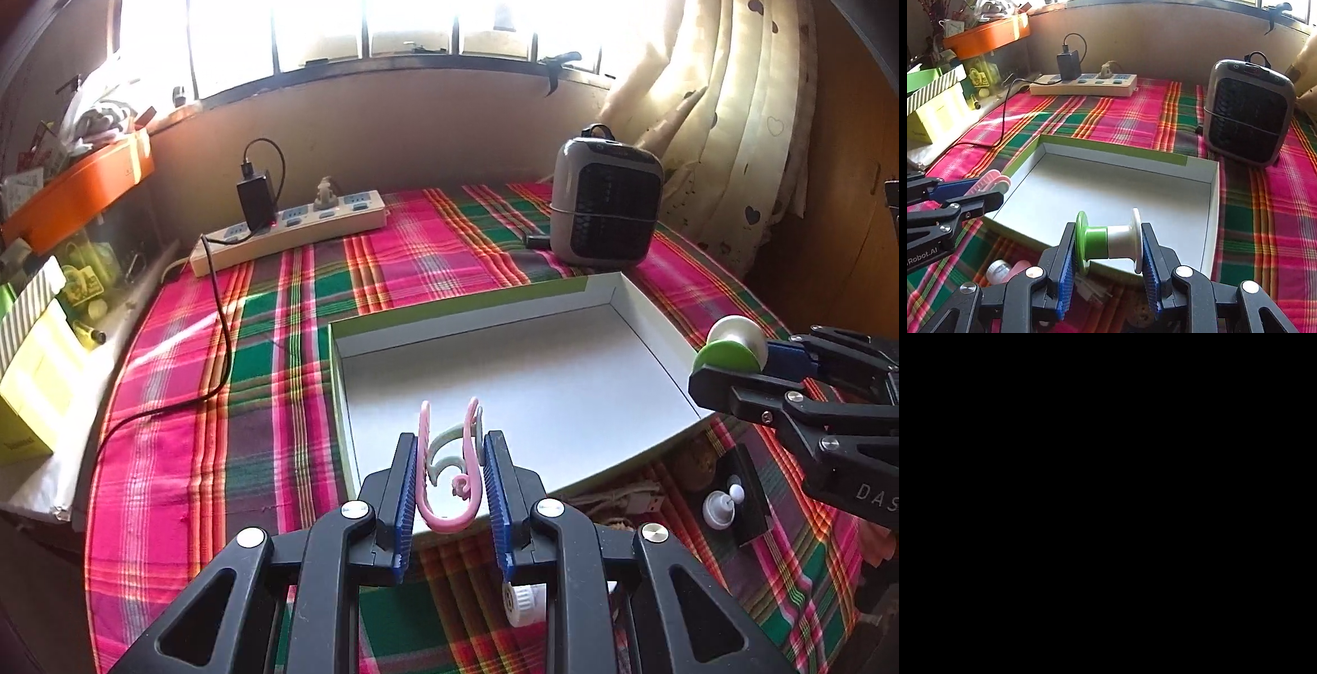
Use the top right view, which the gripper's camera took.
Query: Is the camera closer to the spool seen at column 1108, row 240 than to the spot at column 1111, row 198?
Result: yes
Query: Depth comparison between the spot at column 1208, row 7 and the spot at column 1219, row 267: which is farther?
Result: the spot at column 1208, row 7
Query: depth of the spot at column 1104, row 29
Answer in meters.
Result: 0.524m
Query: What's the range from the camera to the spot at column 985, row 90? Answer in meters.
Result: 0.558m
